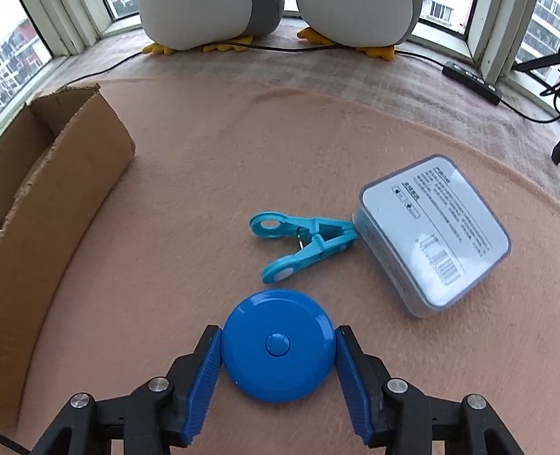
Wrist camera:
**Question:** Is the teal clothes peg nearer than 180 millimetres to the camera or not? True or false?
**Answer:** True

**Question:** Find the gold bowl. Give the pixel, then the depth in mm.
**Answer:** Not in this picture

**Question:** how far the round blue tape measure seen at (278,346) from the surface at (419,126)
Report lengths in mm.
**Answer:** Approx. 181 millimetres

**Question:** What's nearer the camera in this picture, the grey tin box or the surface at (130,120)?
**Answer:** The grey tin box

